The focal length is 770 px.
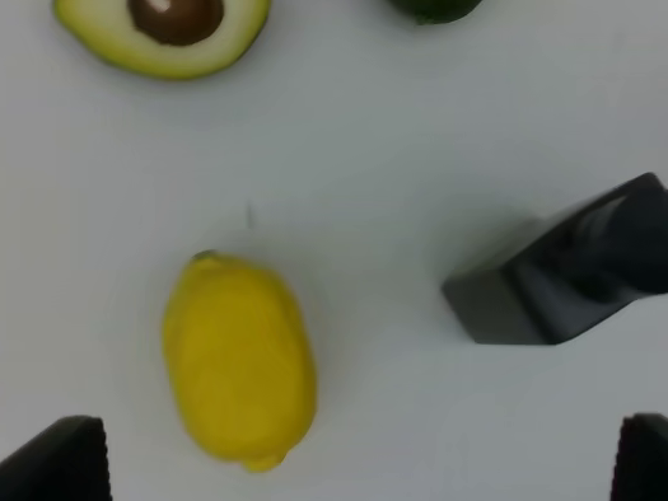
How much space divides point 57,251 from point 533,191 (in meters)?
0.224

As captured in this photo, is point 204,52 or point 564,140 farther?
point 564,140

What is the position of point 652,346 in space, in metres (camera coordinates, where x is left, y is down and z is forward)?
(-0.152, 0.046, 0.371)

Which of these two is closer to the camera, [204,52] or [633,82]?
[204,52]

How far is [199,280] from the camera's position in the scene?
0.306 meters

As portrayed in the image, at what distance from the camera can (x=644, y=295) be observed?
23.3 centimetres

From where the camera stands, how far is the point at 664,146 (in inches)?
15.07

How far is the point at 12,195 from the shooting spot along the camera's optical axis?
350mm

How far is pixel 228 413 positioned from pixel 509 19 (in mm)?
235

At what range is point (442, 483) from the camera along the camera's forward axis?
35.6 centimetres

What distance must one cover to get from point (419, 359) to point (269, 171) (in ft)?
0.370

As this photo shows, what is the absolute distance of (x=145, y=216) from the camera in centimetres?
35.4

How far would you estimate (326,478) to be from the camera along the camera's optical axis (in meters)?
0.350

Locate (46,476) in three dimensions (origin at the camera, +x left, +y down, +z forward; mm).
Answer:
(37, 29, 100)

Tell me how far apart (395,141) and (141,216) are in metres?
0.124

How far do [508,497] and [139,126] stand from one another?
0.242 meters

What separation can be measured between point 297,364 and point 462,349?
3.87 inches

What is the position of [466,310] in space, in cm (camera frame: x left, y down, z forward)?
(-5.8, 2.6, 33.7)

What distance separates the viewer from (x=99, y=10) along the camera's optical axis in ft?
1.073

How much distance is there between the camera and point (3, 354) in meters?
0.341

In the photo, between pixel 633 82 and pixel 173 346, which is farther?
pixel 633 82
